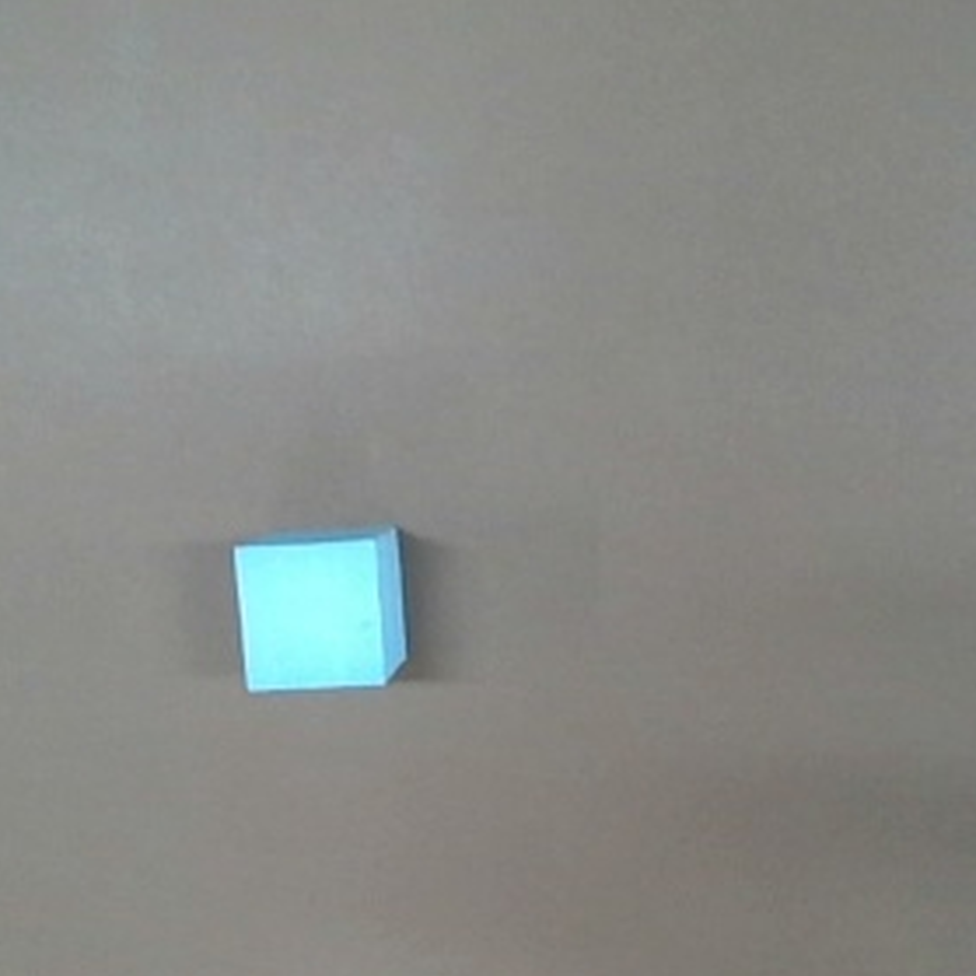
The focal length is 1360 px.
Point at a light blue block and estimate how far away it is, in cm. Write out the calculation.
Pixel: (320, 596)
Endpoints: (242, 614), (399, 606)
Size in the image = sqrt((399 - 242)**2 + (614 - 606)**2) = 157 px
True size ~ 6.5 cm
Distance from the camera = focal length * true size / size in the image = 1360 * 6.5 / 157 = 56.3 cm
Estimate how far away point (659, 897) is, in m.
0.634
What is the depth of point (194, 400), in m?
0.609
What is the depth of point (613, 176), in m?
0.576
